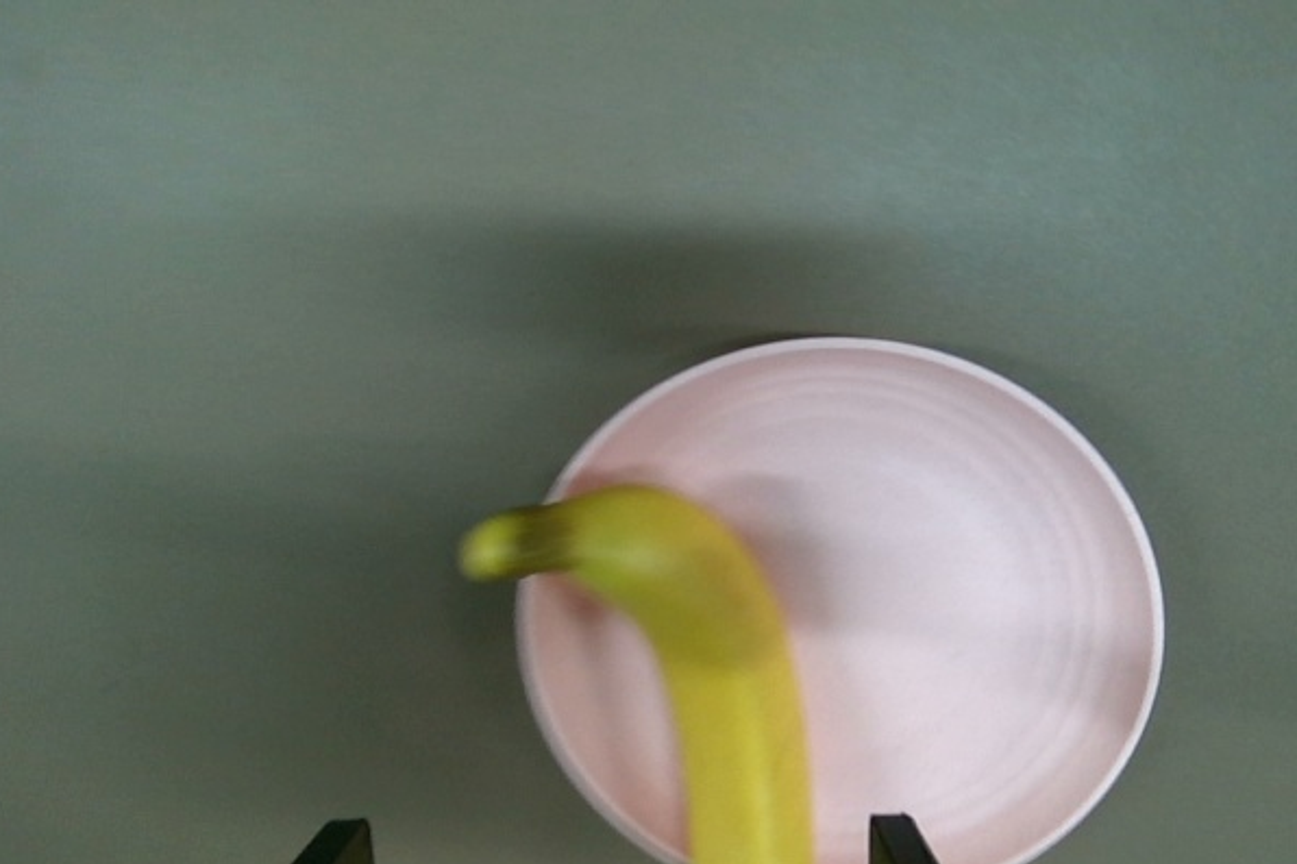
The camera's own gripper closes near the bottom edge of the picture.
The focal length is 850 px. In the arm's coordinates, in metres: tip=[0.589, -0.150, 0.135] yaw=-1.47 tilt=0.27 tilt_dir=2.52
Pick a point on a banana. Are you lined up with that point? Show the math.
Banana: at (730, 717)
Going straight down, the gripper lands at: (696, 626)
Error right in the image ≈ 0.011 m
Error up in the image ≈ -0.029 m
Image right, in the arm's axes = (cos(yaw), sin(yaw)) = (cos(-1.47), sin(-1.47)) = (0.101, -0.995)
Image up, in the arm's axes = (-sin(yaw), cos(yaw)) = (0.995, 0.101)
Move = error right * image right + error up * image up = 0.011 * (0.101, -0.995) + (-0.029) * (0.995, 0.101) = (-0.028, -0.014) m
Target = tip + move = (0.589, -0.150) + (-0.028, -0.014) = (0.561, -0.164) m
Length of the move = sqrt((-0.028)^2 + (-0.014)^2) = 0.031 m
Lined up (within 0.02 m)? 0.031 >= 0.02, so no
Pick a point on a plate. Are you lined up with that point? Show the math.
Plate: at (958, 590)
Going straight down, the gripper lands at: (696, 626)
Error right in the image ≈ 0.081 m
Error up in the image ≈ 0.000 m
Image right, in the arm's axes = (cos(yaw), sin(yaw)) = (cos(-1.47), sin(-1.47)) = (0.101, -0.995)
Image up, in the arm's axes = (-sin(yaw), cos(yaw)) = (0.995, 0.101)
Move = error right * image right + error up * image up = 0.081 * (0.101, -0.995) + 0.000 * (0.995, 0.101) = (0.008, -0.081) m
Target = tip + move = (0.589, -0.150) + (0.008, -0.081) = (0.597, -0.231) m
Length of the move = sqrt(0.008^2 + (-0.081)^2) = 0.081 m
Lined up (within 0.02 m)? 0.081 >= 0.02, so no
